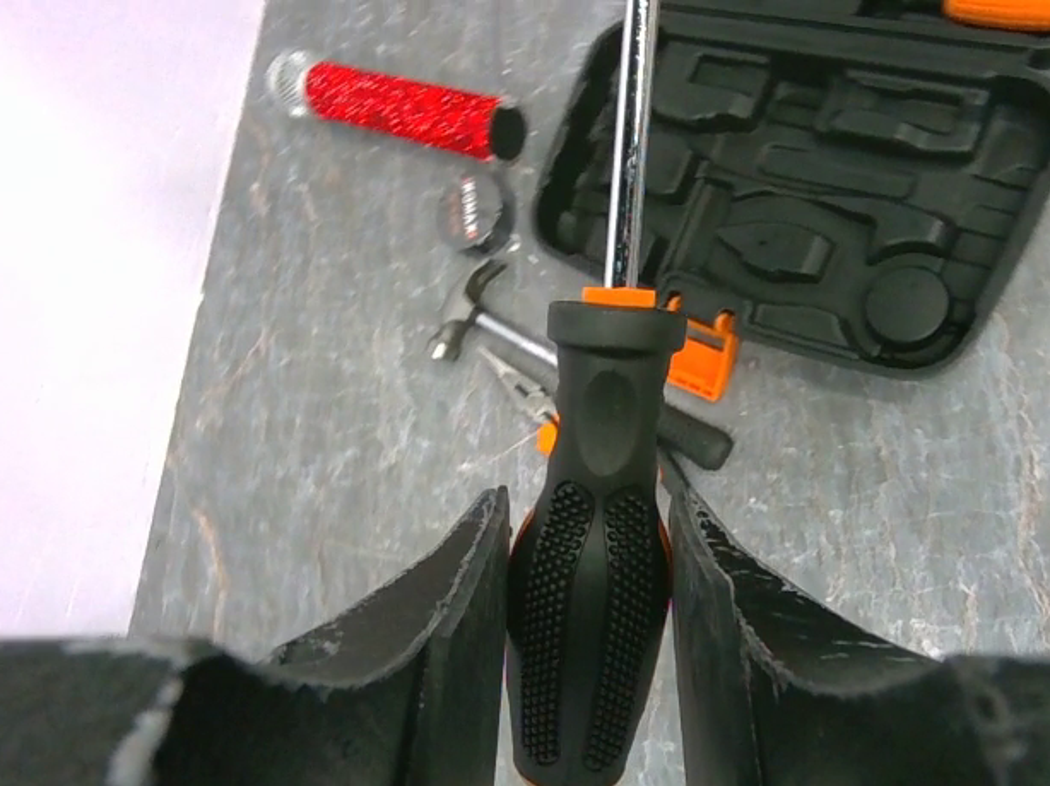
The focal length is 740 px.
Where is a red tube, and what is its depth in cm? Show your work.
Location: (467, 123)
Edge pixels: (390, 134), (403, 79)
Span in the image = sqrt((403 - 390)^2 + (134 - 79)^2) = 57 px
Physical span ≈ 3.6 cm
Distance from the camera = focal length * physical span / span in the image = 740 * 3.6 / 57 = 46.7 cm
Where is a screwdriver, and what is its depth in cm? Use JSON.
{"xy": [589, 585], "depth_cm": 12.6}
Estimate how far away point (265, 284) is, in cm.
59.5
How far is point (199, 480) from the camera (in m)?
0.611
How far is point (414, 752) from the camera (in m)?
0.066
